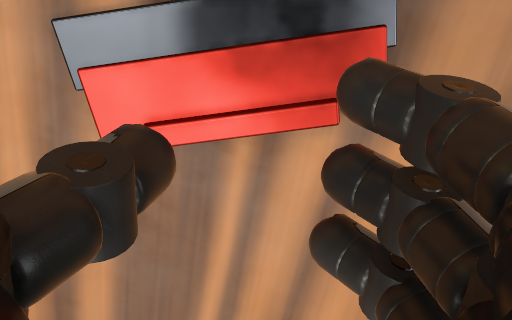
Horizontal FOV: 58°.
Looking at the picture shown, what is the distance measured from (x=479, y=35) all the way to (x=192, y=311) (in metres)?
0.24

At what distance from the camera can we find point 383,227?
0.14 m

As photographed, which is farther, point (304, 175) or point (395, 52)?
point (304, 175)

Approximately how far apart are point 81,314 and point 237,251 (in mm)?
121

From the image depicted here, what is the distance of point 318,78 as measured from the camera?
225 millimetres

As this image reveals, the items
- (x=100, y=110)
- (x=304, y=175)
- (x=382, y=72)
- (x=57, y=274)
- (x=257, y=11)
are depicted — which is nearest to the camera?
(x=57, y=274)

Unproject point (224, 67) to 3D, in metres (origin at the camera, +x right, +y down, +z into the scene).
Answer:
(-0.015, -0.045, 0.222)

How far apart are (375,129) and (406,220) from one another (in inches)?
1.09

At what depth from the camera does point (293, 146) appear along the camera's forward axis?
25.0 centimetres

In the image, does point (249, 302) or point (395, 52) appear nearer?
point (395, 52)

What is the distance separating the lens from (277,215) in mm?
273

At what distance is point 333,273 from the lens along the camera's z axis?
165 mm

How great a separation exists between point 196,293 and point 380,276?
0.18 metres

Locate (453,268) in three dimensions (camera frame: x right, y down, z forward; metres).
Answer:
(0.048, 0.026, 0.112)

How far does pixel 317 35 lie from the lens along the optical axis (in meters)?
0.21

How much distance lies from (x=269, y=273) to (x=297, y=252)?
2.5 centimetres

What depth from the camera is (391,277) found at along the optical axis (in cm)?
14.5

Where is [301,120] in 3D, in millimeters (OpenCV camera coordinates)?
(23, -20, 230)

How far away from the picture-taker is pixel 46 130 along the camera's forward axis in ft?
0.81

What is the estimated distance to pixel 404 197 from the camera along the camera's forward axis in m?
0.13

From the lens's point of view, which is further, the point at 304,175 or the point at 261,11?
the point at 304,175

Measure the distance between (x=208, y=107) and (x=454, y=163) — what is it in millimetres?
146

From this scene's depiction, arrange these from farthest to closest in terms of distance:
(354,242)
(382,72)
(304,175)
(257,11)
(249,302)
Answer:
1. (249,302)
2. (304,175)
3. (257,11)
4. (354,242)
5. (382,72)
